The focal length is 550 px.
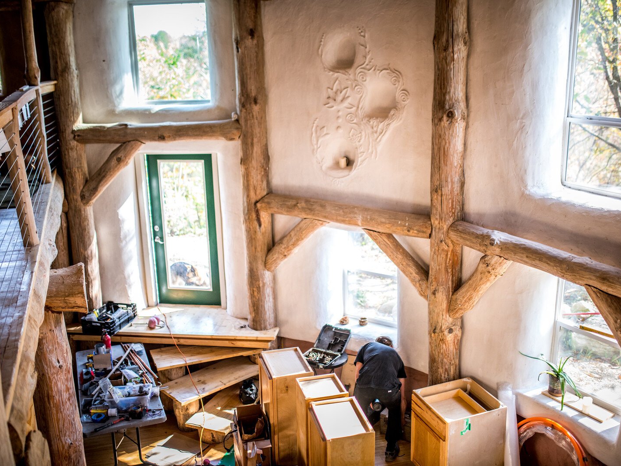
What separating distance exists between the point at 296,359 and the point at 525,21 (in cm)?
345

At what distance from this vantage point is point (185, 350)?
22.0 feet

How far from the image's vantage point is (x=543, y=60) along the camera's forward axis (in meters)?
4.38

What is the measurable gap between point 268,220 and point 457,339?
2.46m

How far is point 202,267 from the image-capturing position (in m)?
7.27

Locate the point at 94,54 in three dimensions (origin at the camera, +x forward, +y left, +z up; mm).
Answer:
(6522, 2555, 2107)

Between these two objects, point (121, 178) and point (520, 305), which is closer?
point (520, 305)

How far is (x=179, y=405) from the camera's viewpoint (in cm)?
620

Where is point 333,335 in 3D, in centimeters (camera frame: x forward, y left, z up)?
(608, -25, -112)

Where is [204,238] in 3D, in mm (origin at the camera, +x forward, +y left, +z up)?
(7155, 1365, -73)

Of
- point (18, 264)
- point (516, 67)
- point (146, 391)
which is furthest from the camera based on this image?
point (146, 391)

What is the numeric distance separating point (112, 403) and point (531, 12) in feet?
15.9

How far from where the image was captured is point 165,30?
6.62m

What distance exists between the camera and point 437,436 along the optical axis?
481 centimetres

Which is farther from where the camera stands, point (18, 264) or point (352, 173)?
point (352, 173)

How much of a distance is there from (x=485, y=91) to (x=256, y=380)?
418 cm

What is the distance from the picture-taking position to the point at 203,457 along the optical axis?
5778mm

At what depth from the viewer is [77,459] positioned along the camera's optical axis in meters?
4.67

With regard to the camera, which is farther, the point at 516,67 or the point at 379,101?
the point at 379,101

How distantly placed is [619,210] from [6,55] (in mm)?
6525

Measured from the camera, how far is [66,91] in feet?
21.0

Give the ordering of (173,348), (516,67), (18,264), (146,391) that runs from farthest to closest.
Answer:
(173,348), (146,391), (516,67), (18,264)

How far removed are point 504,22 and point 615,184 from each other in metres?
1.53
